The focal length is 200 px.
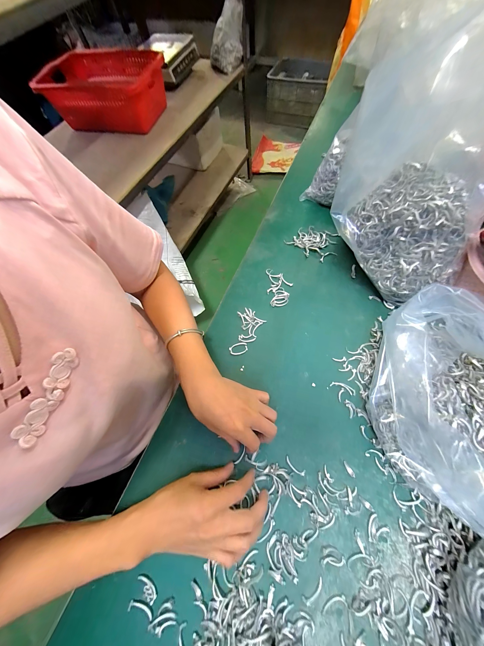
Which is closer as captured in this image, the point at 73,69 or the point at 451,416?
the point at 451,416

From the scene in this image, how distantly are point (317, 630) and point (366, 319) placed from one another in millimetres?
390

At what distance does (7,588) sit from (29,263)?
1.006 feet

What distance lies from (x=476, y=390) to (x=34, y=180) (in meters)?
0.49

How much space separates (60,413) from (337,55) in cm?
170.1

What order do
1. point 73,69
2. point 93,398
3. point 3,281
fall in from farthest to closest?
point 73,69 → point 93,398 → point 3,281

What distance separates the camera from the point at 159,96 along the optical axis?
35.49 inches

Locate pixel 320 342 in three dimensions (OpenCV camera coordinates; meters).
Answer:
(0.133, 0.034, 0.346)

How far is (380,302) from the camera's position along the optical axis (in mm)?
366

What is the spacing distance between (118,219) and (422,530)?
524mm

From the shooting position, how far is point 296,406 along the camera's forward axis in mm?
309

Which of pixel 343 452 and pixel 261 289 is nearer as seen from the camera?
pixel 343 452

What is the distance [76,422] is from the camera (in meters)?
0.18

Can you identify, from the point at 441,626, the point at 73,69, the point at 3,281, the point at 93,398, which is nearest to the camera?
the point at 3,281

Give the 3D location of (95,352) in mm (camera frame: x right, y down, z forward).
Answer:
(-127, 26, 177)

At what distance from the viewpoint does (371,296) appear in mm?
368

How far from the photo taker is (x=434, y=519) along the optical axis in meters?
0.25

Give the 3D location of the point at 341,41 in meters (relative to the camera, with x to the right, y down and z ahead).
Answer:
(0.453, -1.280, 0.932)

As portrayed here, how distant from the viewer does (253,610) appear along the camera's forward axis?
226mm

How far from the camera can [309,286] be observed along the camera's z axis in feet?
1.27

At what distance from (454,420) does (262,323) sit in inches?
10.48

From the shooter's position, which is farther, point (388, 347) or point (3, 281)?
point (388, 347)

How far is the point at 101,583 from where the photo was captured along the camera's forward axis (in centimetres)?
24.0
